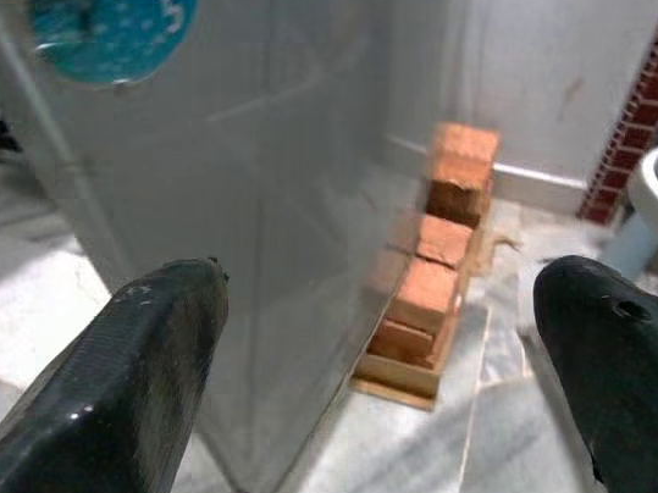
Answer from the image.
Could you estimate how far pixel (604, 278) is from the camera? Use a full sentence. Pixel (604, 278) is at a depth of 7.9 centimeters.
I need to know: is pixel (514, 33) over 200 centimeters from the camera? no
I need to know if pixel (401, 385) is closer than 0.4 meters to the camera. no
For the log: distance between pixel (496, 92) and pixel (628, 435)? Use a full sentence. Measured point to point, pixel (496, 92) and pixel (628, 435) are 102.6 centimeters apart.
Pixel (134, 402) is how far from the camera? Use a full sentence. Seen from the camera, pixel (134, 402) lies at a depth of 6.2 centimeters.
